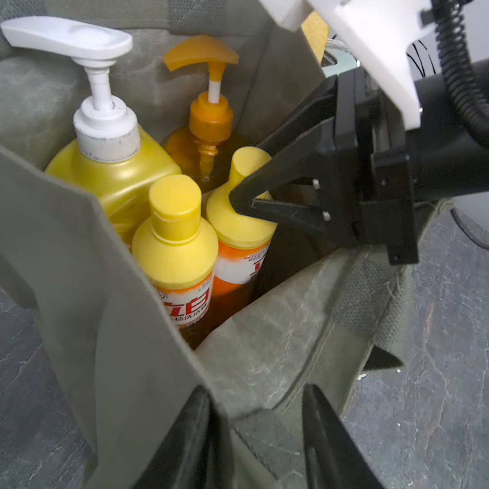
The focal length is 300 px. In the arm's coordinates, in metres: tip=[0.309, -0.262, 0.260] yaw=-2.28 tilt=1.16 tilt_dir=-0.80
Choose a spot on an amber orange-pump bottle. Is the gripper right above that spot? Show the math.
Amber orange-pump bottle: pixel (205, 120)
Spot straight below the gripper: (204, 455)
Offset right in the picture ≈ -0.033 m
Offset up in the picture ≈ 0.185 m
Picture right, in the arm's axes = (cos(yaw), sin(yaw)) = (cos(-2.28), sin(-2.28)) = (-0.651, -0.759)
Picture up, in the arm's axes = (-sin(yaw), cos(yaw)) = (0.759, -0.651)
Move = offset right × picture right + offset up × picture up = -0.033 × (-0.651, -0.759) + 0.185 × (0.759, -0.651) = (0.162, -0.095) m
Target = tip + move = (0.309, -0.262) + (0.162, -0.095) = (0.471, -0.357) m
Length of the move = √(0.162² + (-0.095)²) = 0.188 m
Lined up (within 0.02 m)? 0.188 ≥ 0.02, so no
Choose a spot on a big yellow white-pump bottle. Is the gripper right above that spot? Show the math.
Big yellow white-pump bottle: pixel (109, 166)
Spot straight below the gripper: (204, 455)
Offset right in the picture ≈ -0.085 m
Offset up in the picture ≈ 0.121 m
Picture right, in the arm's axes = (cos(yaw), sin(yaw)) = (cos(-2.28), sin(-2.28)) = (-0.651, -0.759)
Picture up, in the arm's axes = (-sin(yaw), cos(yaw)) = (0.759, -0.651)
Move = offset right × picture right + offset up × picture up = -0.085 × (-0.651, -0.759) + 0.121 × (0.759, -0.651) = (0.147, -0.014) m
Target = tip + move = (0.309, -0.262) + (0.147, -0.014) = (0.456, -0.276) m
Length of the move = √(0.147² + (-0.014)²) = 0.148 m
Lined up (within 0.02 m)? 0.148 ≥ 0.02, so no
